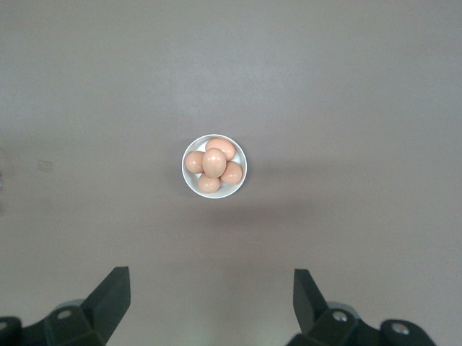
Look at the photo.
whats the distance gripper tips -> the bowl near (227, 190)
I need it in mm. Return JSON. -> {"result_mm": 366}
how much left or right till im lined up with the smooth tan-orange egg near (232, 176)
I need it in mm. Return JSON. Count right as positive. -> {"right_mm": 13}
How far is it, along the gripper's heading, from the fingertips to the smooth tan-orange egg near (232, 176), in mm? Return JSON. -> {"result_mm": 351}
